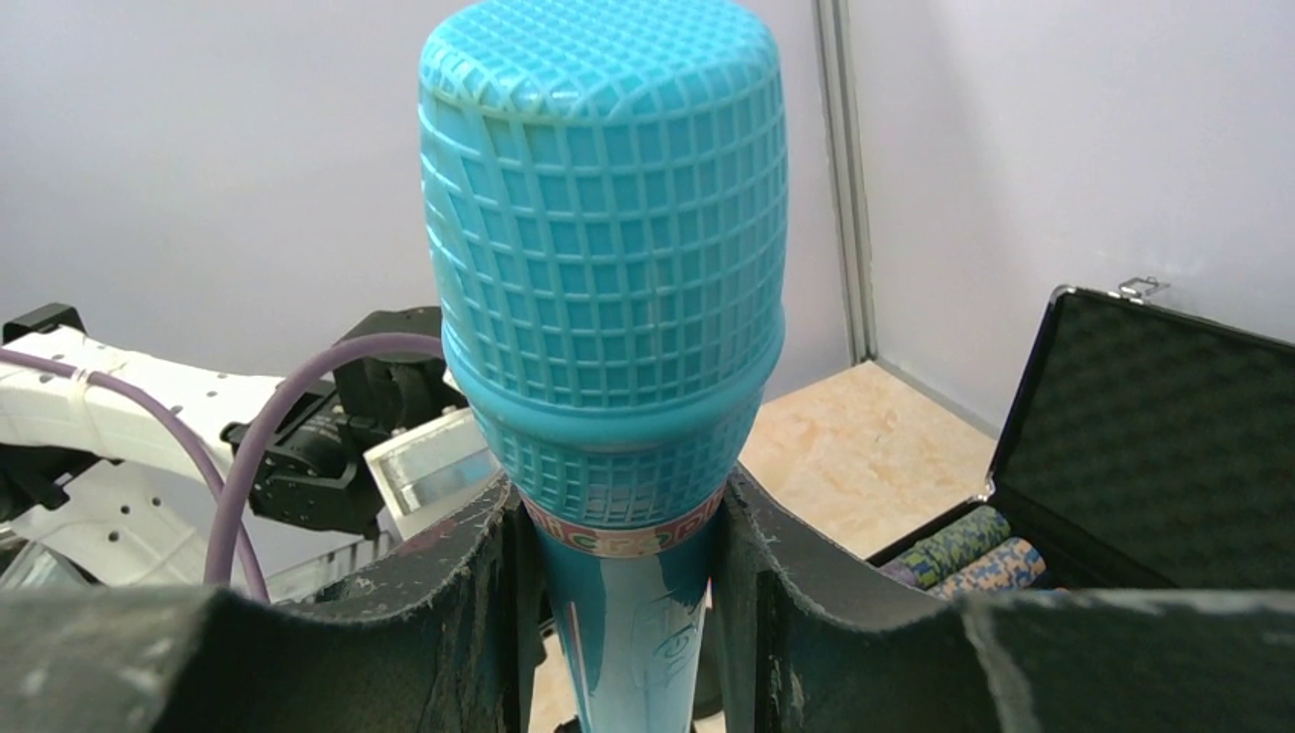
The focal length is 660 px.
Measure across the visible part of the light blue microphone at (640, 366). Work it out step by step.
Physical size ≈ 4.1 cm
Opposite edges: (449, 366), (773, 366)
Size in pixels = 773 - 449 = 324 px
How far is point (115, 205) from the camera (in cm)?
63.5
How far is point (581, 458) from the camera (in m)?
0.084
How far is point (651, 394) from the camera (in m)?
0.077
